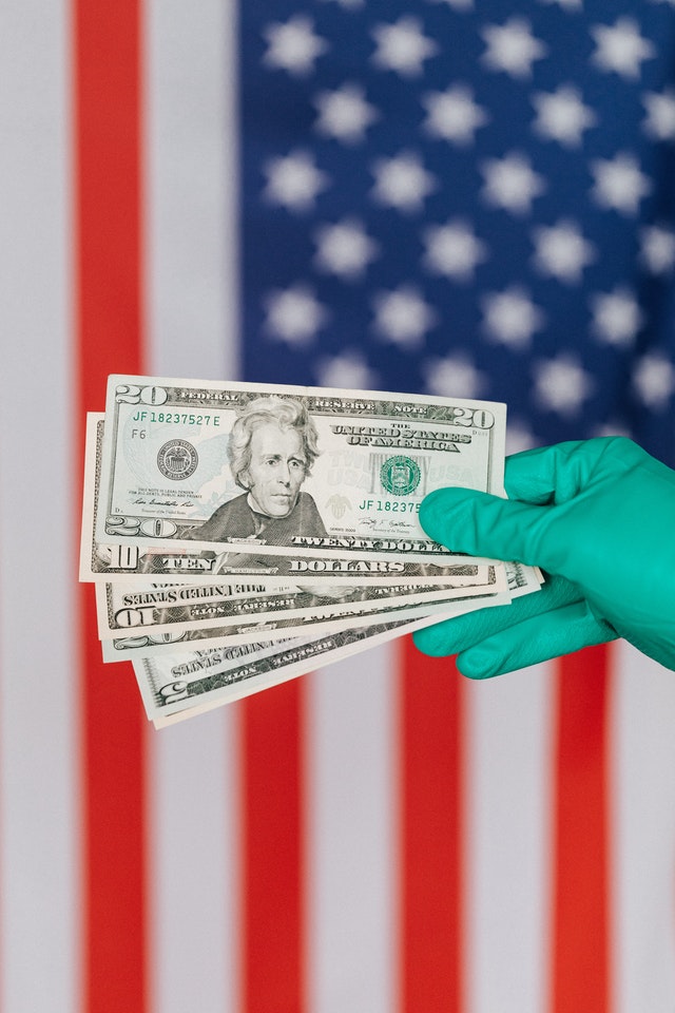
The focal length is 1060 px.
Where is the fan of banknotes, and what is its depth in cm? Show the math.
Position in the image: (273, 528)
Edge pixels: (80, 566), (501, 486)
Span in pixels = √((501 − 80)² + (566 − 486)²) = 429 px
Real span ≈ 16.6 cm
Depth = focal length × real span ÷ span in pixels = 1060 × 16.6 ÷ 429 = 41.0 cm
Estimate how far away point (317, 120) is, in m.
0.43
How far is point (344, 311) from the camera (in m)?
0.43
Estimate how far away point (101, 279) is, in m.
0.42
